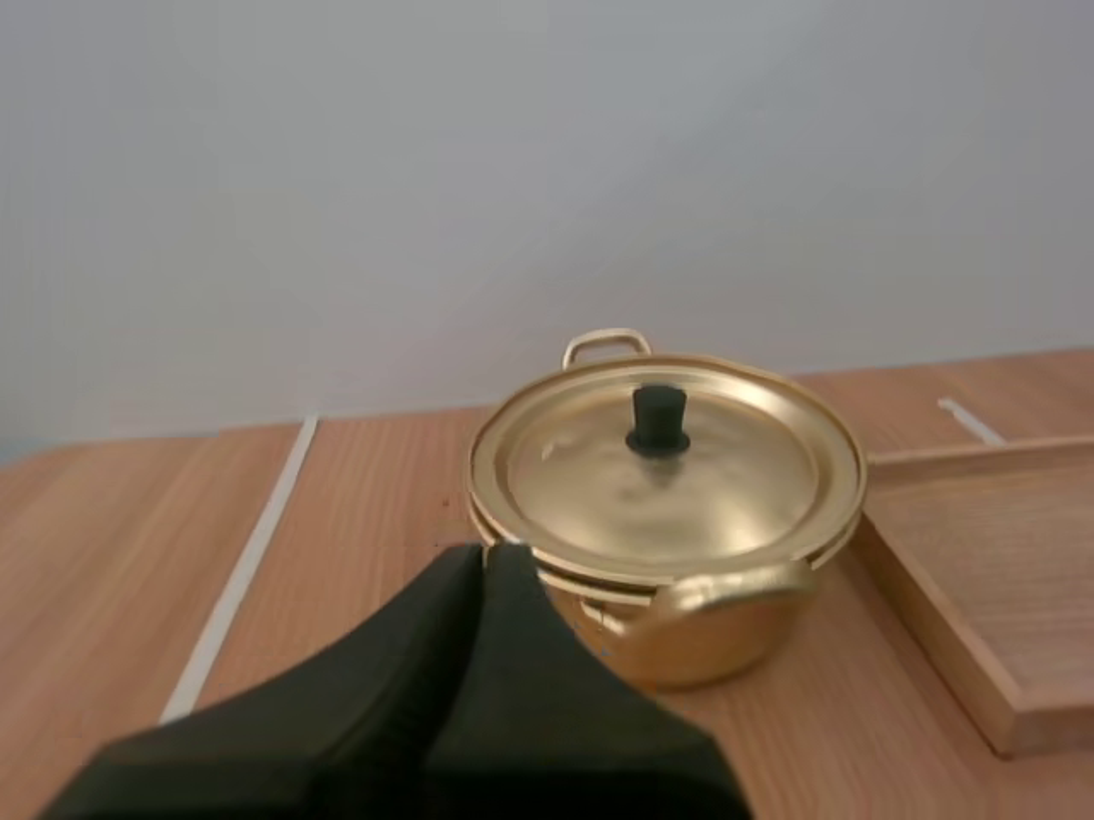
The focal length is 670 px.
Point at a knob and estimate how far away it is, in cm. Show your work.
Pixel: (658, 421)
Opposite edges: (657, 383), (657, 458)
Apparent span = 458 − 383 = 75 px
True span ≈ 3.2 cm
Depth = focal length × true span ÷ apparent span = 670 × 3.2 ÷ 75 = 28.6 cm
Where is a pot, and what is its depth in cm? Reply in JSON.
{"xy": [682, 591], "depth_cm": 19.9}
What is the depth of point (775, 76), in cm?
40.3
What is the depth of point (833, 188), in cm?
44.0
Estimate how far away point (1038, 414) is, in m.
0.436
